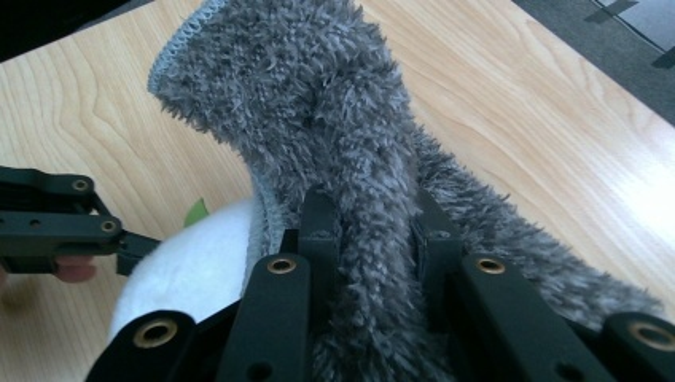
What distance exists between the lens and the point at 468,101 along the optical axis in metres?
0.266

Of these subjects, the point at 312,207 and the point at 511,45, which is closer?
the point at 312,207

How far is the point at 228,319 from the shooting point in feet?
0.219

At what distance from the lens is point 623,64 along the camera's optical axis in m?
1.111

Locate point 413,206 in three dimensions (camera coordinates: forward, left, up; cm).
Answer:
(8.4, -1.9, -0.4)

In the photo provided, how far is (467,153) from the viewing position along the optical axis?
24.7 centimetres

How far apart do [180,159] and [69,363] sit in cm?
13.6

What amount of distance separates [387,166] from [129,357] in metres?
0.063

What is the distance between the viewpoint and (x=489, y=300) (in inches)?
2.40

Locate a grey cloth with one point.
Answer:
[319,102]

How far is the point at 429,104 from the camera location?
0.265m

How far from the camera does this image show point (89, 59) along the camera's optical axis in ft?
0.931

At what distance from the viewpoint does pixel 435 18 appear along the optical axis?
0.302 m

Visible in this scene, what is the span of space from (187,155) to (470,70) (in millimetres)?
228

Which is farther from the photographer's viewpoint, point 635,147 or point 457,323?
point 635,147

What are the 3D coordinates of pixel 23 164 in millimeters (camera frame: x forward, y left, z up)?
(245, 224, 19)

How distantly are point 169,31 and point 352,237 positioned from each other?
300mm

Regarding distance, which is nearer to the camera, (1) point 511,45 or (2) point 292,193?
(2) point 292,193
